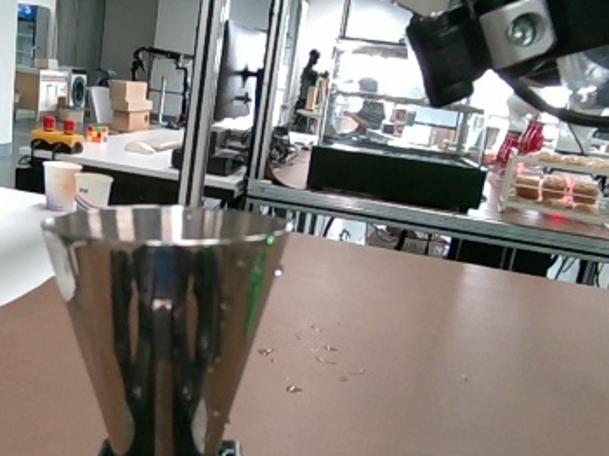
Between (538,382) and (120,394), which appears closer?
(120,394)

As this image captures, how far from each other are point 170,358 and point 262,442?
1.515ft

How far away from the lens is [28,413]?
20.14 inches

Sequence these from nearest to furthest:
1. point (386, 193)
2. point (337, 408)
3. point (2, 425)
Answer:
point (2, 425)
point (337, 408)
point (386, 193)

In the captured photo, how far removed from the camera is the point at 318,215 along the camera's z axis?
1.942 metres

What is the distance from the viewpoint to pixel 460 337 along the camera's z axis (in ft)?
2.899

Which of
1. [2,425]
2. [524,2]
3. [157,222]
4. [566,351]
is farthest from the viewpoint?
[566,351]

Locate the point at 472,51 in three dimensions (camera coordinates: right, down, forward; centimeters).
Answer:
(7.0, -7.4, 29.7)

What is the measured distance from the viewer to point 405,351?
0.808 meters

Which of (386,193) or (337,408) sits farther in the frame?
(386,193)

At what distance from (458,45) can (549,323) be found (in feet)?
2.609

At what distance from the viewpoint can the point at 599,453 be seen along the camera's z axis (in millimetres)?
634

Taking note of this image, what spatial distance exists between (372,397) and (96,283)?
58.8 cm

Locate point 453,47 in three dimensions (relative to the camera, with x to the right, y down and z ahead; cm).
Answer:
(6.2, -7.6, 29.9)

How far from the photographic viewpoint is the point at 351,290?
40.01 inches

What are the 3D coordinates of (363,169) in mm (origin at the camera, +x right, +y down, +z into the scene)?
(162, -166, 1961)

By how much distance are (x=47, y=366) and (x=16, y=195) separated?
0.842 meters

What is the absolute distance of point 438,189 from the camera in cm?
194.1

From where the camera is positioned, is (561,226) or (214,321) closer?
(214,321)

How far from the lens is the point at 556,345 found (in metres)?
0.917

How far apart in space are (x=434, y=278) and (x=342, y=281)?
7.65 inches

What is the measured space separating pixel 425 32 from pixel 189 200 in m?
1.116

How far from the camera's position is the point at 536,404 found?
2.347 feet
